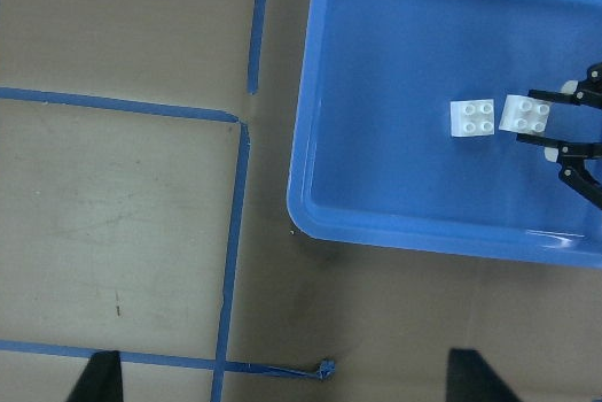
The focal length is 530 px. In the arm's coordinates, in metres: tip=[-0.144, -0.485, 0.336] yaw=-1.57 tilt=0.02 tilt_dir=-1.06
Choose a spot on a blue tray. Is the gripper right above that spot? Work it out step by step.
Blue tray: at (420, 26)
Going straight down, the gripper lands at: (251, 190)
Error right in the image ≈ 0.158 m
Error up in the image ≈ 0.151 m
Image right, in the arm's axes = (cos(yaw), sin(yaw)) = (cos(-1.57), sin(-1.57)) = (0.001, -1.000)
Image up, in the arm's axes = (-sin(yaw), cos(yaw)) = (1.000, 0.001)
Move = error right × image right + error up × image up = 0.158 × (0.001, -1.000) + 0.151 × (1.000, 0.001) = (0.151, -0.158) m
New position = tip + move = (-0.144, -0.485) + (0.151, -0.158) = (0.007, -0.643) m
Distance to move = √(0.151² + (-0.158)²) = 0.219 m
Lined up (within 0.02 m)? 0.219 ≥ 0.02, so no
